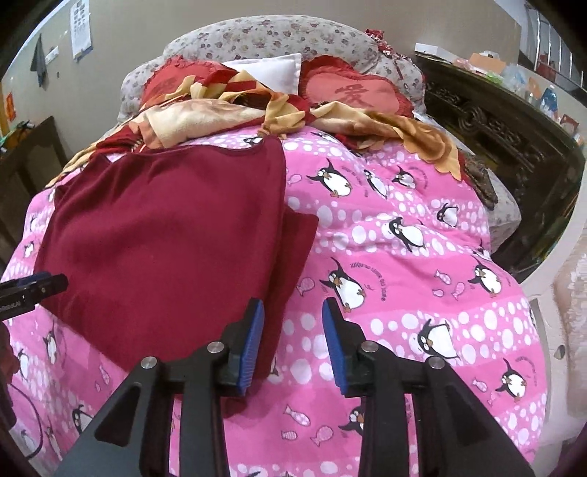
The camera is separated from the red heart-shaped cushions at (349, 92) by 615 mm.
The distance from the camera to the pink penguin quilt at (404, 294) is 213 mm.
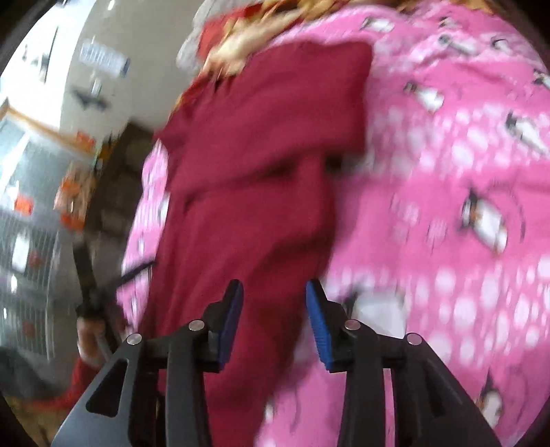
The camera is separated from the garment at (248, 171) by 184 mm.
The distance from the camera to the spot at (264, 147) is 169 mm.
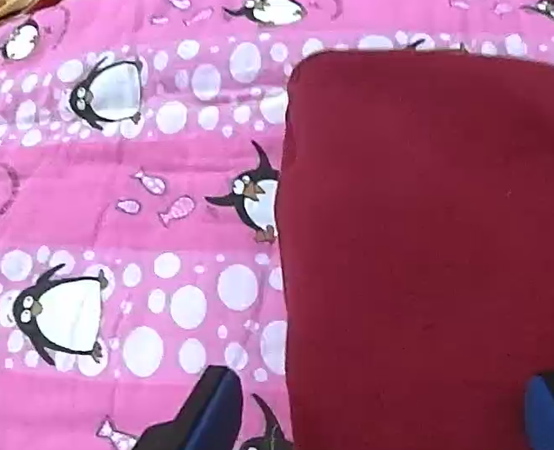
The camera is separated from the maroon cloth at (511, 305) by 135 mm.
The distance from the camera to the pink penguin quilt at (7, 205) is 267 mm.
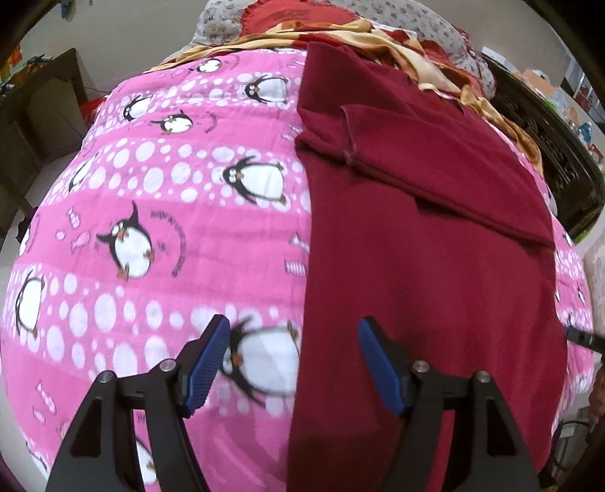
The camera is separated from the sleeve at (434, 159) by 181 mm.
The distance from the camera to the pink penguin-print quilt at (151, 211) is 147 mm.
